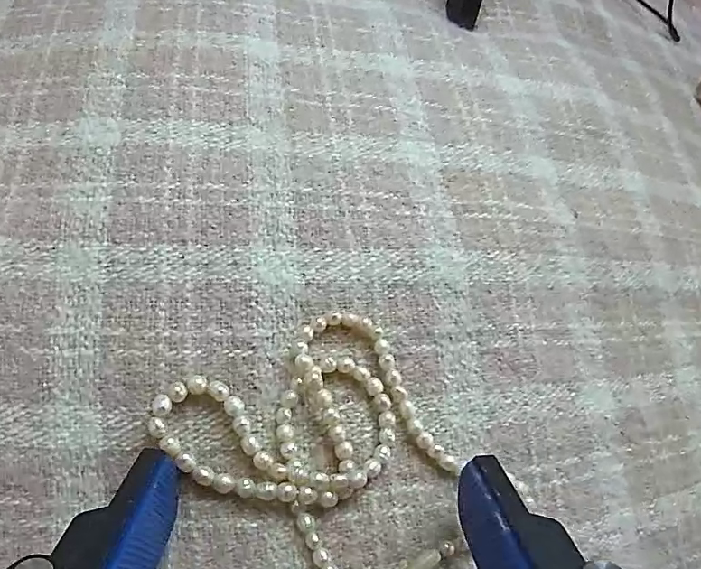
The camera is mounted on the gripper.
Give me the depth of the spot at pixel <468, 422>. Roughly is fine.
0.13 meters

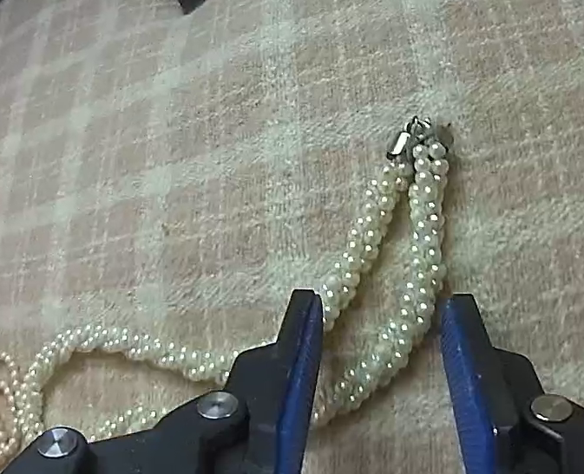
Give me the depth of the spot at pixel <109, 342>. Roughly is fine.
0.16 meters

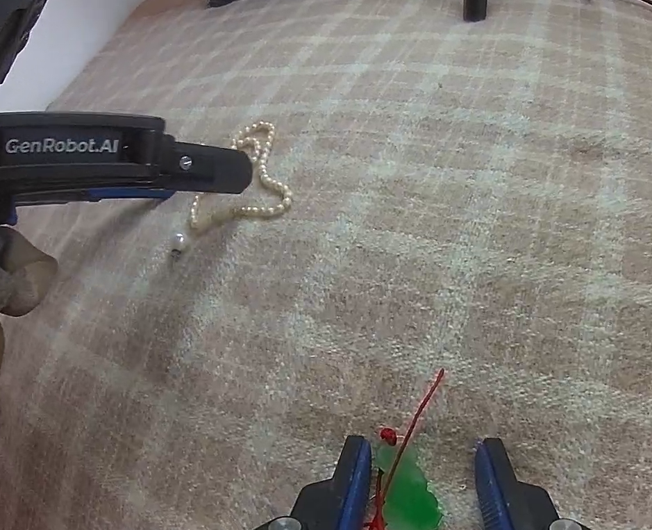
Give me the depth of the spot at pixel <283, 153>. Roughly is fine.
0.20 meters

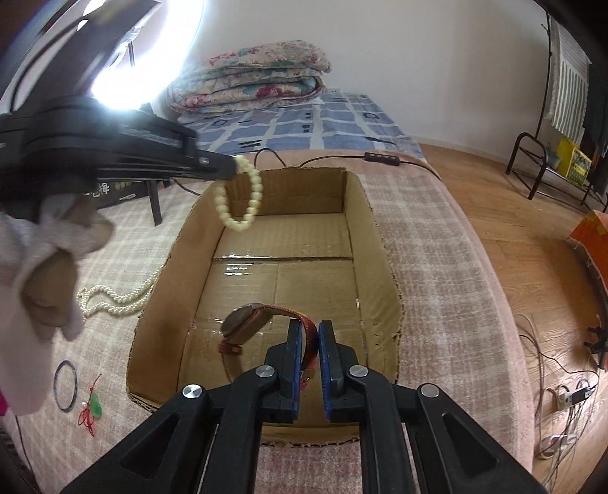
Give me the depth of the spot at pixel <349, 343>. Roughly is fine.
0.18 meters

